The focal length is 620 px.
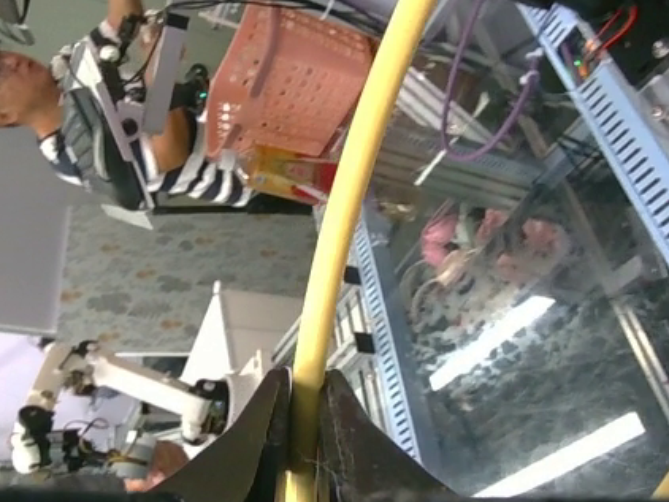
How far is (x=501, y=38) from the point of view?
69.9 cm

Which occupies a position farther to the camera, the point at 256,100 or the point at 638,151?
the point at 256,100

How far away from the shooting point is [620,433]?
1.583ft

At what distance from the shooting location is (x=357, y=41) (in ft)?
3.02

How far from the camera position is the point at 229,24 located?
3.524 feet

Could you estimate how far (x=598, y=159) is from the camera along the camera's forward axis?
0.55 m

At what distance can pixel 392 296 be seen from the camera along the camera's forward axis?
810 mm

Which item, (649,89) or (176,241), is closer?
(649,89)

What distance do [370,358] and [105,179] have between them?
0.40 meters

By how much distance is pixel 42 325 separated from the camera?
2.06m

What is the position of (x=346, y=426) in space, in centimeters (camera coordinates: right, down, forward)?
(0.2, 2.4, 8.5)

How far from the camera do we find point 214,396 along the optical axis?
0.99m

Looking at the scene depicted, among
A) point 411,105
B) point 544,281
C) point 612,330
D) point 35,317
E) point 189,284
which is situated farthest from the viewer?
point 189,284

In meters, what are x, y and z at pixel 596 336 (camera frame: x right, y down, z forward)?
(0.215, 0.070, 0.517)

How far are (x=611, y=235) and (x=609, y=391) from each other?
0.419 ft

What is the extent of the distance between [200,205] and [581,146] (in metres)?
1.73

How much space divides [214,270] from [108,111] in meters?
1.88

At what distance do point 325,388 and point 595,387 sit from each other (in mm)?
471

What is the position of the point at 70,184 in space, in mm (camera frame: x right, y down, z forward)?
(-1083, -273, 2485)

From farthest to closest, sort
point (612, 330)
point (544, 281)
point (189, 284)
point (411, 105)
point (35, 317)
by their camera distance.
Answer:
point (189, 284) → point (35, 317) → point (411, 105) → point (544, 281) → point (612, 330)

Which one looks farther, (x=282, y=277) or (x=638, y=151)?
(x=282, y=277)

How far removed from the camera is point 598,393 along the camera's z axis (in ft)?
1.66

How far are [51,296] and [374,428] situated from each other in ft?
7.51
